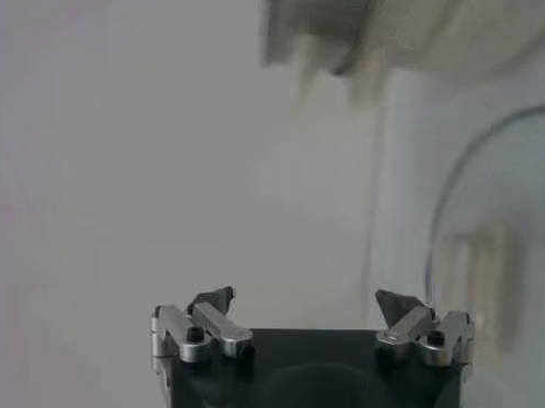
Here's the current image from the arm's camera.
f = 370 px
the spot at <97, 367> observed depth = 684 millimeters
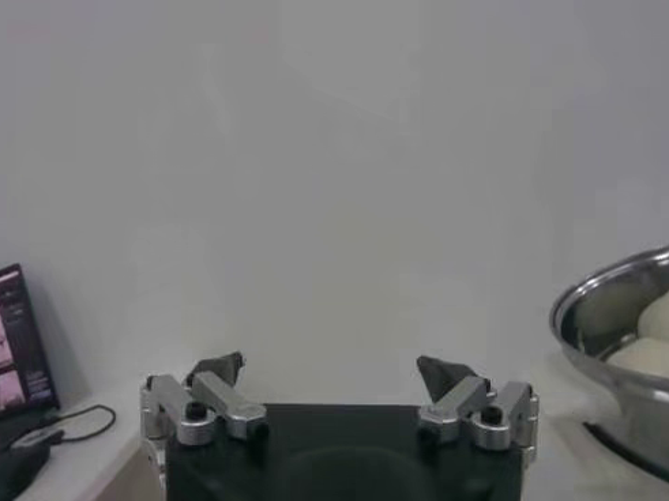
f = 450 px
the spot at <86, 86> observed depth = 700 millimeters
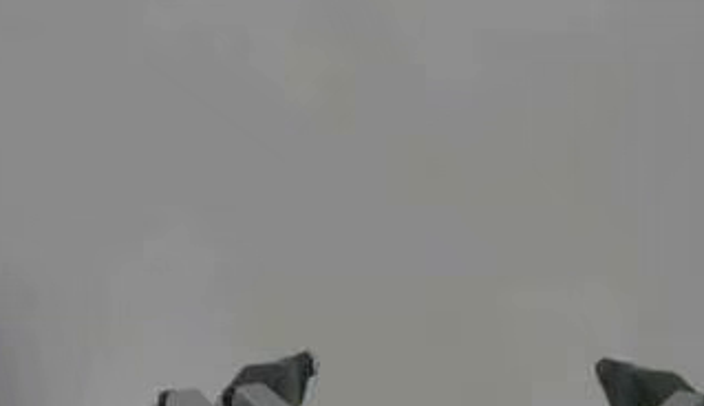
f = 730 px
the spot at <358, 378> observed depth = 724 millimeters
